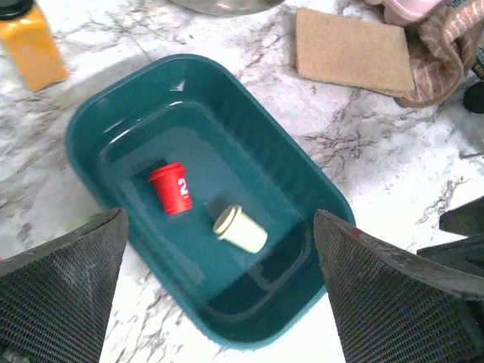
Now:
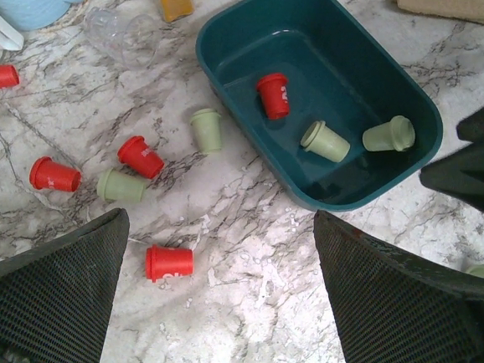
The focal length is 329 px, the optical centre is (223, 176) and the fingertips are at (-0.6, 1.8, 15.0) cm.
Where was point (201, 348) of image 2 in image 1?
out of view
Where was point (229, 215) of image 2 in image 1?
[127, 346]
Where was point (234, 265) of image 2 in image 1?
out of view
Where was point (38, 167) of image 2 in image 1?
out of view
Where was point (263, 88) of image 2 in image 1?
[157, 183]
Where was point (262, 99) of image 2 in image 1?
[157, 194]
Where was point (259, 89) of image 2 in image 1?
[152, 183]
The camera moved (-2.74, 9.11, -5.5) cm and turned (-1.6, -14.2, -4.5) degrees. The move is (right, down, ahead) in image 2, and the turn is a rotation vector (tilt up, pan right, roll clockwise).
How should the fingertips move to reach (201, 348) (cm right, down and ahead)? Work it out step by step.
Match in image 1: out of view, so can't triangulate
Depth ≈ 31.0 cm
Right of the camera = (x - centre x) * depth / focal length = (201 - 223) * 31.0 / 329 = -2.1 cm
Down from the camera = (y - centre y) * depth / focal length = (348 - 176) * 31.0 / 329 = 16.2 cm
From the fingertips = (right, down, depth) - fingertips = (-2.1, 16.2, 31.0) - (-0.6, 1.8, 15.0) = (-1.5, 14.4, 16.0) cm
Between the fingers? no
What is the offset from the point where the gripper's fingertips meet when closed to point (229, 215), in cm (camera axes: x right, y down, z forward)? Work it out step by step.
Match in image 1: (127, 346)
Lens distortion: small
Without the rotation = (127, 346) rotated by (1.6, 14.2, 4.5) degrees = (200, 323)
Shift in y = 323 - 215 = 108 px
Pixels from centre = 323 - 176 = 147 px
Depth = (focal length * move down - pixels from centre * move ahead) / shift = (329 * 9.11 - 147 * (-5.5)) / 108 = (2997.19 - (-808.5)) / 108 = 3805.69 / 108 = 35.2 cm
Right of the camera = (x - centre x) * depth / focal length = (229 - 223) * 35.2 / 329 = 0.6 cm
Down from the camera = (y - centre y) * depth / focal length = (215 - 176) * 35.2 / 329 = 4.2 cm
From the fingertips = (right, down, depth) - fingertips = (0.6, 4.2, 35.2) - (-0.6, 1.8, 15.0) = (1.2, 2.4, 20.2) cm
Between the fingers? no
